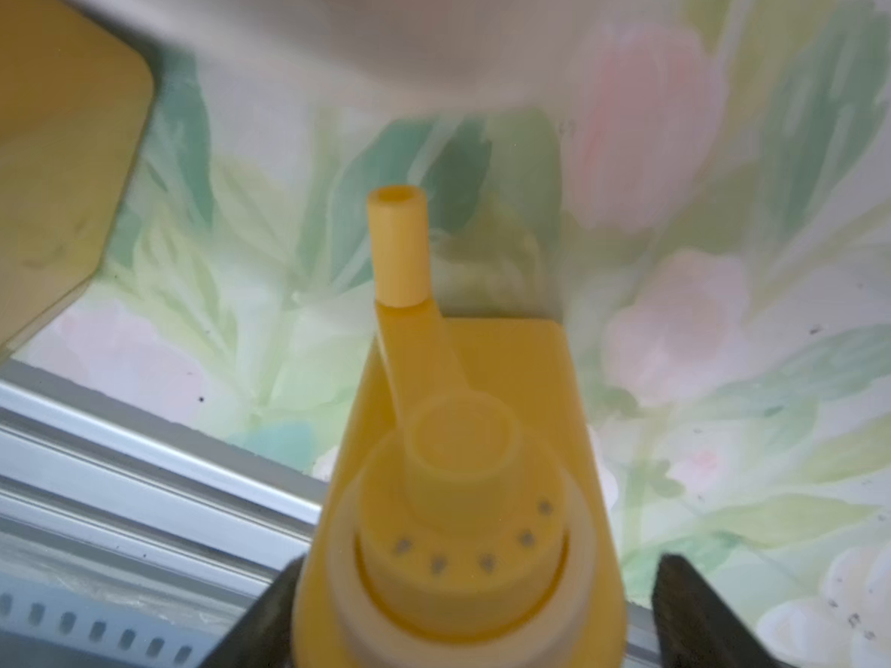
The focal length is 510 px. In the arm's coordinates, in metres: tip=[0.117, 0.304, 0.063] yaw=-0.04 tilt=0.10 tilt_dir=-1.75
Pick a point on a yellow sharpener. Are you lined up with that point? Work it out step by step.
Yellow sharpener: pixel (462, 596)
Spot straight below the gripper: (493, 378)
Offset right in the picture ≈ -0.003 m
Offset up in the picture ≈ 0.035 m (as if seen from straight overhead; perspective puts the point's pixel below the landing spot)
Picture right, in the arm's axes = (cos(yaw), sin(yaw)) = (cos(-0.04), sin(-0.04)) = (0.999, -0.040)
Picture up, in the arm's axes = (-sin(yaw), cos(yaw)) = (0.040, 0.999)
Move = offset right * picture right + offset up * picture up = -0.003 * (0.999, -0.040) + 0.035 * (0.040, 0.999) = (-0.002, 0.035) m
Target = tip + move = (0.117, 0.304) + (-0.002, 0.035) = (0.115, 0.339) m
Length of the move = sqrt((-0.002)^2 + 0.035^2) = 0.035 m
Lined up (within 0.02 m)? 0.035 >= 0.02, so no
